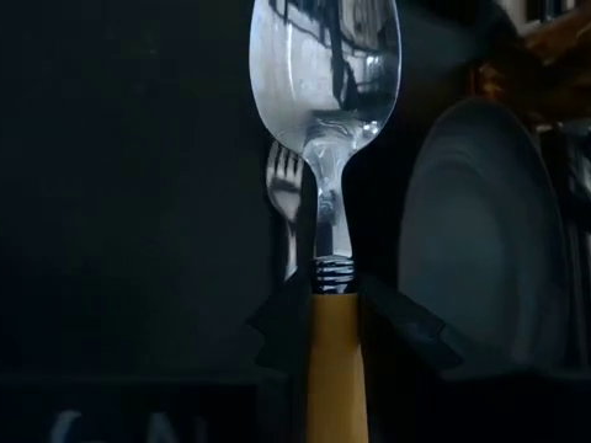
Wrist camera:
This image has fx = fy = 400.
camera to the point at 89,107 distance pls
Answer in cm. Tell me briefly.
Estimated at 15.0 centimeters.

Estimate how far the point at 89,107 lies from the point at 426,123 in the physical scene. Answer in cm. Tell me briefly.
About 22.7 centimeters apart.

From the viewpoint of this shot, is the point at 123,342 under 26 centimeters away? Write 1 for yes and 0 for no.
1

Is it the point at 227,321 or the point at 56,316 that's closer to the camera? Tell me briefly.
Looks like the point at 56,316.

what is distance between the point at 49,420 and the point at 227,321
Answer in cm. Tell me briefly.
approx 15.5 centimeters

Determine whether the point at 49,420 is positioned farther from the camera than the point at 352,382. Write 1 for yes and 0 for no.
0

If I'm looking through this camera, how far away is the point at 426,123? Answer in cm. Tell me briefly.
Somewhere near 29.3 centimeters.

